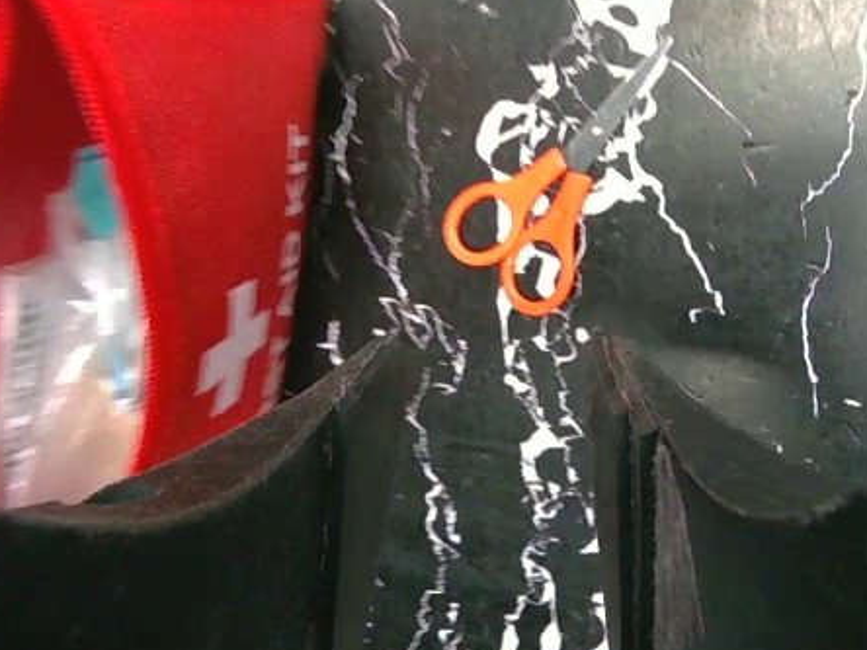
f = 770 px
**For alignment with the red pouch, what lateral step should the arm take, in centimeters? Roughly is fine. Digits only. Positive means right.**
-9

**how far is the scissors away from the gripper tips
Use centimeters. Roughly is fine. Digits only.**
9

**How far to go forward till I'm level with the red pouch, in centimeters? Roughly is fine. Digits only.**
5

